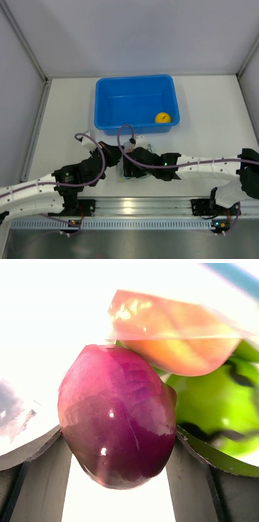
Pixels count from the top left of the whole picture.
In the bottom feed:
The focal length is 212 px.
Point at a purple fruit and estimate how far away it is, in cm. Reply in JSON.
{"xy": [116, 417], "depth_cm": 8.9}
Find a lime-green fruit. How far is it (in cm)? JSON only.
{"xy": [226, 400], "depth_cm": 13.1}
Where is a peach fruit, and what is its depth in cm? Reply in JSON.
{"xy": [177, 344], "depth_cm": 11.8}
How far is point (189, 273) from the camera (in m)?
0.188
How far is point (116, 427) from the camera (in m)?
0.089
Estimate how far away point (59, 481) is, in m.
0.108
